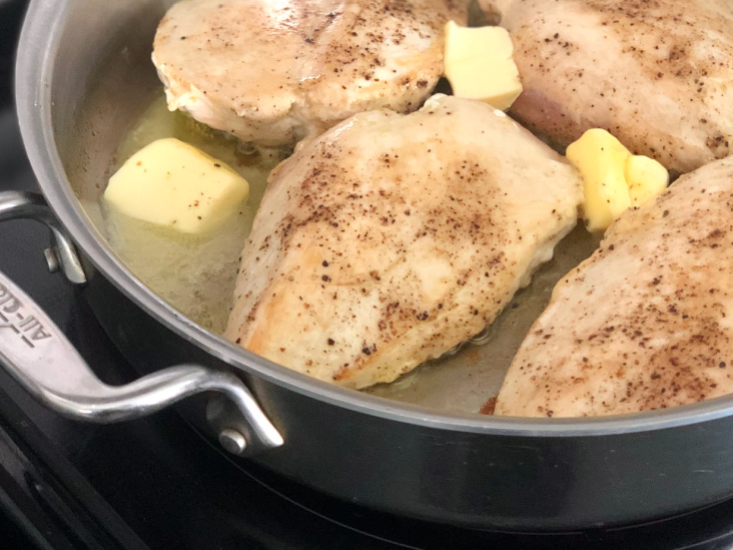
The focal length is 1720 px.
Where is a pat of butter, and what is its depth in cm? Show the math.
Location: (176, 187)
Opposite edges: (108, 180), (248, 194)
Apparent size = √((248 − 108)² + (194 − 180)²) = 141 px
True size ≈ 4.3 cm
Depth = focal length × true size ÷ apparent size = 1720 × 4.3 ÷ 141 = 52.5 cm
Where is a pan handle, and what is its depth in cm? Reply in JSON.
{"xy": [42, 336], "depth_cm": 42.2}
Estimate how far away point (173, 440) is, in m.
0.482
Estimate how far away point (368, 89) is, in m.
0.538
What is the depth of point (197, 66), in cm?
54.0
